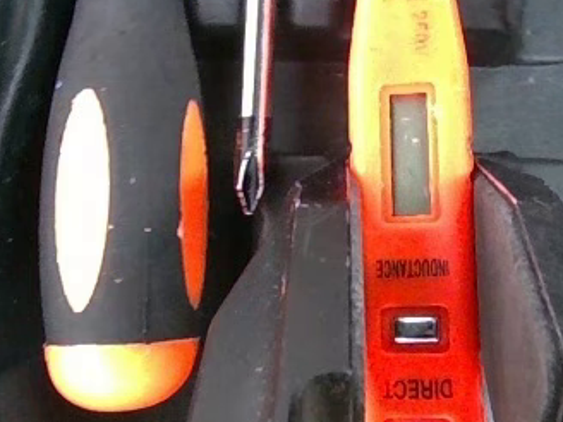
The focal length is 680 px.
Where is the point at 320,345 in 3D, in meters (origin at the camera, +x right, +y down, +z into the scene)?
(0.004, 0.012, 0.062)

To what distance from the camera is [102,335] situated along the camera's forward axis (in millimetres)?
94

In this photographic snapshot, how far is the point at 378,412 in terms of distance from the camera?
0.290 ft

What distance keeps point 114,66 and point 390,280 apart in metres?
0.050

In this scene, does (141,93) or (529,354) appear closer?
(529,354)

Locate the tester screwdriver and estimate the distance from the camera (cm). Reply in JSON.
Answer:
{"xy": [405, 129], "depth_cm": 8.9}

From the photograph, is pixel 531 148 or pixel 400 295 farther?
pixel 531 148

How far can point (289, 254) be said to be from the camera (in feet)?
0.244

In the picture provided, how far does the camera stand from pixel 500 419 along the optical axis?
7.8cm

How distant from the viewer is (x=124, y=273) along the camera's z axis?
0.311 ft

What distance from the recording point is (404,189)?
8.8 centimetres

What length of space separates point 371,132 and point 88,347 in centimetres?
4.7

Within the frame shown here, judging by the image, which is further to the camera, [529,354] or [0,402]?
[0,402]

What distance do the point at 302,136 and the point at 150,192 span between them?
1.13 inches

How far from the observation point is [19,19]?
0.103 metres

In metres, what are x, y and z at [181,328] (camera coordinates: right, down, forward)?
(-0.014, 0.016, 0.098)

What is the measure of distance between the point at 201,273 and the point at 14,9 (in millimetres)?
48

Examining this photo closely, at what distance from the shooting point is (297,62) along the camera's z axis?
114mm
